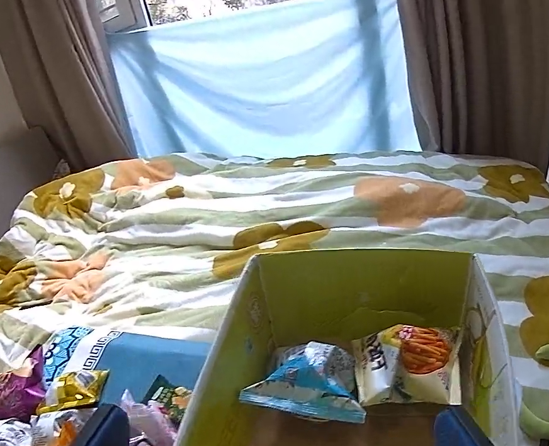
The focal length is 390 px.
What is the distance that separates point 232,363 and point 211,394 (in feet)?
0.141

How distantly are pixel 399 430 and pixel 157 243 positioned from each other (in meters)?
0.863

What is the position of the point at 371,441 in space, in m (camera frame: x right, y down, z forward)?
(0.091, 0.198, 0.305)

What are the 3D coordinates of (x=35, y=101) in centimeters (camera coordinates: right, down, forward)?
(-103.7, -59.2, 141.8)

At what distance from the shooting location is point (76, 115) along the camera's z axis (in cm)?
141.6

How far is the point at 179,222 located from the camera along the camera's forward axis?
105.9 centimetres

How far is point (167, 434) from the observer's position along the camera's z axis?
1.053 ft

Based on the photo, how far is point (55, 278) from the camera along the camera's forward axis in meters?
0.994

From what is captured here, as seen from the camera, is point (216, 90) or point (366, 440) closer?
point (366, 440)

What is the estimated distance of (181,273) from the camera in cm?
89.4

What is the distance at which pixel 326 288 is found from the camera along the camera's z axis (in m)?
0.402

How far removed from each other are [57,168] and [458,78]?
1618 millimetres

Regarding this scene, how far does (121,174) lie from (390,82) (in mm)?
1026

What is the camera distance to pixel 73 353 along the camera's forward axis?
1.657 ft

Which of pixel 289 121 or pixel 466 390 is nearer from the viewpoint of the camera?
pixel 466 390

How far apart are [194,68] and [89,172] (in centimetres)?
56.9

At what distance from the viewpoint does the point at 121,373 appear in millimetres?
457

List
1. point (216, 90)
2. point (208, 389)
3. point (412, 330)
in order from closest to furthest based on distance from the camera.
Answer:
point (208, 389) < point (412, 330) < point (216, 90)

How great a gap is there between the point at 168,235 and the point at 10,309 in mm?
510

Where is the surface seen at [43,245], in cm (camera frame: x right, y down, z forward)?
(-73.6, 3.9, 107.6)

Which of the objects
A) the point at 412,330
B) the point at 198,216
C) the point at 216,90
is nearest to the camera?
the point at 412,330

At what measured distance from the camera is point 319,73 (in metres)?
1.367

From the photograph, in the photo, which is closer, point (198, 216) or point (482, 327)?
point (482, 327)
